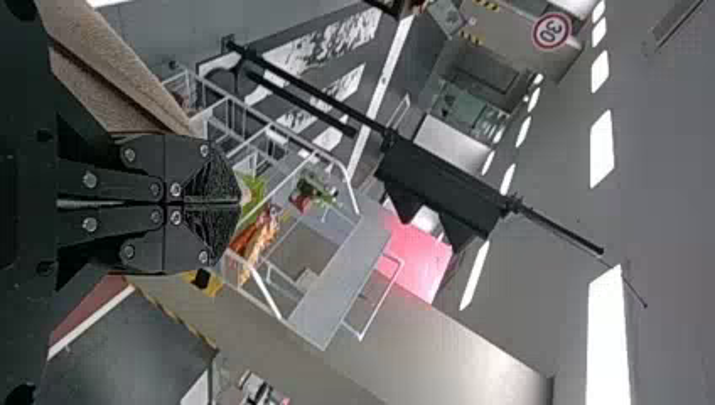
| more distant: the point at (x=599, y=81) or the point at (x=238, y=63) | The point at (x=599, y=81). |
| the point at (x=532, y=267) camera distance | 3.57m. |
| dist the point at (x=452, y=324) to the point at (x=606, y=64) | 5.09m. |
| the point at (x=238, y=63) to the point at (x=255, y=105) straight line | 0.51m. |
| more distant: the point at (x=606, y=64) or the point at (x=452, y=324) | The point at (x=606, y=64). |
| nearer to lens (the point at (x=255, y=105) / the point at (x=530, y=56)) | The point at (x=255, y=105). |
| Euclidean distance the point at (x=530, y=56) to the point at (x=532, y=267) | 6.43m. |
